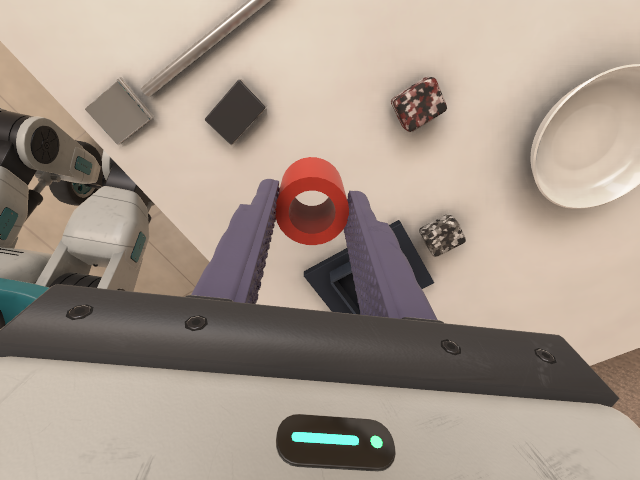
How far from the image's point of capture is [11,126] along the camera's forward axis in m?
0.675

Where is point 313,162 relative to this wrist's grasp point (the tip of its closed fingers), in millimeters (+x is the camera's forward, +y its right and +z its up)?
(2, 1, 26)

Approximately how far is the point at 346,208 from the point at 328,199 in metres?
0.043

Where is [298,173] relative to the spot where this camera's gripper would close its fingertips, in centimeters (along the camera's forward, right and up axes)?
(-1.5, -0.8, 1.6)

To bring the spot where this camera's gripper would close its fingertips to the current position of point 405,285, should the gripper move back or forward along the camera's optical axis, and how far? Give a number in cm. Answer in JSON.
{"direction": "back", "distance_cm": 9.1}

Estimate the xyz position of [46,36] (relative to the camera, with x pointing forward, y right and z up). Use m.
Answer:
(0.253, -0.215, 0.160)

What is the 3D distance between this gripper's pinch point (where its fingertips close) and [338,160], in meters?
0.115

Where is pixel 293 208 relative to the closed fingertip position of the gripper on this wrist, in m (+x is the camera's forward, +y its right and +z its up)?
(0.007, -0.012, -0.003)

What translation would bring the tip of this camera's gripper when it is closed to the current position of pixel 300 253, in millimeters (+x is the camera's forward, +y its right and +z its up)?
(148, -16, -39)

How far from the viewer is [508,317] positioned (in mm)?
408

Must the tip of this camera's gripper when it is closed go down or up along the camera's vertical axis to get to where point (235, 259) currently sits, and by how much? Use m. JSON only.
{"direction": "down", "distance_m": 0.031}

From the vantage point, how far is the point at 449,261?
0.365 metres

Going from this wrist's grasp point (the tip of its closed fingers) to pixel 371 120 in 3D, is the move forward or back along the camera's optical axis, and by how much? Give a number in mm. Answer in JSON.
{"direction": "forward", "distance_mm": 83}

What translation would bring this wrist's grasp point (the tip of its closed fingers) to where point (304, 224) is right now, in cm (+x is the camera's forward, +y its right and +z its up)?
(0.1, -0.5, -1.4)

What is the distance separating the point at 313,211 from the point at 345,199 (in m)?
0.045

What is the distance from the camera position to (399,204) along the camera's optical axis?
33.0cm

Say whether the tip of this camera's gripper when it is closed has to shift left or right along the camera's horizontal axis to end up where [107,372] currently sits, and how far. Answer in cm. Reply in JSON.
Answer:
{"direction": "left", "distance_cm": 3.2}

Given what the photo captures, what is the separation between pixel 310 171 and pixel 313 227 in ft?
0.118

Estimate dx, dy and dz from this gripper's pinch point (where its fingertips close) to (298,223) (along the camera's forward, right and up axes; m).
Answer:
(-0.003, -0.008, -0.013)

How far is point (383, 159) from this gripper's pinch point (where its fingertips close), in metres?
0.131
